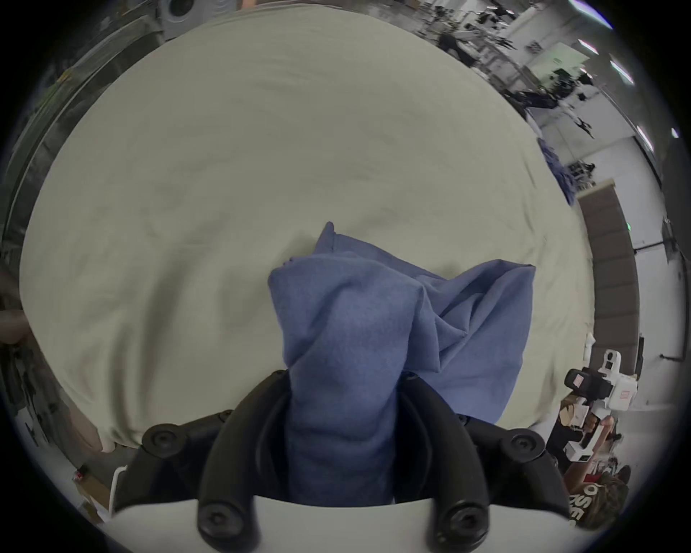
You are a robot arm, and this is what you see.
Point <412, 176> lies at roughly 6.7 in from the camera.
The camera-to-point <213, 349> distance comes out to 4.2 in.
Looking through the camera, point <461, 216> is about 7.2 in away.
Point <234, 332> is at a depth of 4.4 in.
